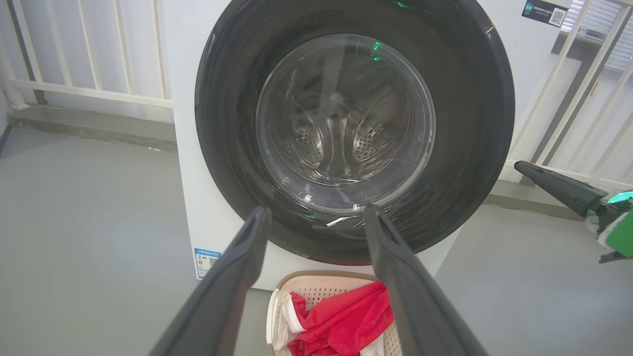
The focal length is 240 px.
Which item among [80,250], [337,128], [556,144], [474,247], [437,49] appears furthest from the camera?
[556,144]

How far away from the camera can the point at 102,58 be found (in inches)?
40.78

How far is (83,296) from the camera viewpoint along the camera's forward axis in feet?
1.774

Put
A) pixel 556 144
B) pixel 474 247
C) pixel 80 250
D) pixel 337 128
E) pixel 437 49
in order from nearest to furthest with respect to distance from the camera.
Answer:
pixel 437 49
pixel 337 128
pixel 80 250
pixel 474 247
pixel 556 144

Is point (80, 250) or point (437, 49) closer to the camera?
point (437, 49)

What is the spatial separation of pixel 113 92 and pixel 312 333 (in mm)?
1348

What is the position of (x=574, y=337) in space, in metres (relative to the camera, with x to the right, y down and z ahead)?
(0.695, 0.452, 0.597)

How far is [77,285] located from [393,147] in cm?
81.1

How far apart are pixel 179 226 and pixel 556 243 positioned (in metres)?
1.518

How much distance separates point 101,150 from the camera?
3.727ft

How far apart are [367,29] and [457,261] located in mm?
829

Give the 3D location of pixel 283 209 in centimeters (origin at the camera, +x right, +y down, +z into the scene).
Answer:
(-6.5, 7.5, 46.4)

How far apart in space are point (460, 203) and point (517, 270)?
0.711 meters

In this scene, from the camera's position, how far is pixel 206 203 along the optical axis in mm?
498

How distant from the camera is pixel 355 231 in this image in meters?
0.462

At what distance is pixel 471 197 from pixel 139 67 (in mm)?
1335

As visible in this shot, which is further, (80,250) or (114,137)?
(114,137)

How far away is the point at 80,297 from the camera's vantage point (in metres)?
0.538

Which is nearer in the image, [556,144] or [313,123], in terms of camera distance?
[313,123]

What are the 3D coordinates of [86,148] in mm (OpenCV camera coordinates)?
(-1127, -110, 1132)

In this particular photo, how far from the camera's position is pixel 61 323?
0.481 m

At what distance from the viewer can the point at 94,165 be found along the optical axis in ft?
3.345

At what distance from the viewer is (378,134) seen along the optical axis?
1.428ft
